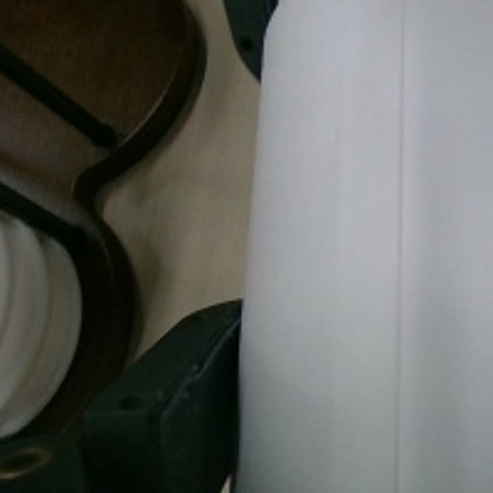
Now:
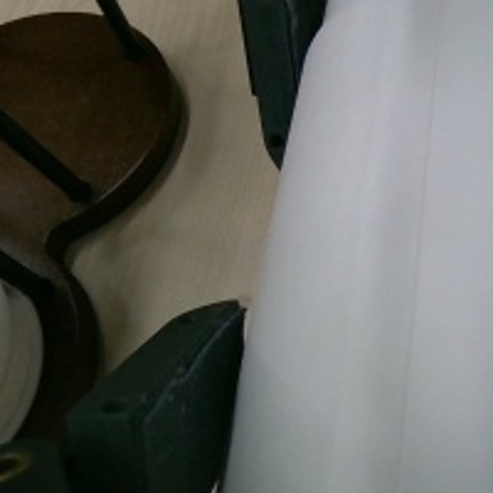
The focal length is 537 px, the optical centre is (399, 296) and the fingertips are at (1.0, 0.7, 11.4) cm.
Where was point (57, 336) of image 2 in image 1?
[94, 280]
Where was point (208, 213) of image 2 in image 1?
[231, 153]
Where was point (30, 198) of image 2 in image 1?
[56, 144]
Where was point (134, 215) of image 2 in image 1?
[158, 157]
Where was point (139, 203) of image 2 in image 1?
[162, 144]
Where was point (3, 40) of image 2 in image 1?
out of view
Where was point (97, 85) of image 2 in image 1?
[110, 20]
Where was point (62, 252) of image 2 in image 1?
[92, 199]
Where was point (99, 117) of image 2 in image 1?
[115, 54]
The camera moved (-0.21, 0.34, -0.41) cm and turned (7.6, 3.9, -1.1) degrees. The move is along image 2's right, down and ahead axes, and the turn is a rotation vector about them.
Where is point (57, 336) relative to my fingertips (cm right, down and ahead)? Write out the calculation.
Match in image 1: (94, 280)
Lens distortion: small
Corrected for the turn = (94, 280) rotated by (-7.6, -3.9, 1.1) degrees = (42, 346)
Disparity in x = 42 − 57 = -15 px
Pixels from centre = 42 − 399 = -357 px
Depth = (focal length × move right − pixels from centre × move ahead) ÷ disparity = (537 × (-0.21) − (-357) × (-0.41)) ÷ (-15) = (-112.77 − 146.37) ÷ (-15) = -259.14 ÷ (-15) = 17.3 cm
Right of the camera = (x − centre x) × depth ÷ focal length = (57 − 399) × 17.3 ÷ 537 = -11.0 cm
Down from the camera = (y − centre y) × depth ÷ focal length = (336 − 296) × 17.3 ÷ 537 = 1.3 cm
Offset = (right, down, depth) − fingertips = (-11.0, 1.3, 17.3) − (1.0, 0.7, 11.4) = (-12.0, 0.6, 5.9) cm
Would the fingertips close on that exact spot? no
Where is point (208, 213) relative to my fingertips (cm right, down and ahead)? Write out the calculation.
Match in image 1: (231, 153)
Lens distortion: small, but the point shifts too little to triangulate reliably
Depth by eye ≈ 19.4 cm
Right of the camera = (x − centre x) × depth ÷ focal length = (208 − 399) × 19.4 ÷ 537 = -6.9 cm
Down from the camera = (y − centre y) × depth ÷ focal length = (213 − 296) × 19.4 ÷ 537 = -3.0 cm
Offset = (right, down, depth) − fingertips = (-6.9, -3.0, 19.4) − (1.0, 0.7, 11.4) = (-7.9, -3.7, 8.0) cm
Would the fingertips close on that exact spot? no
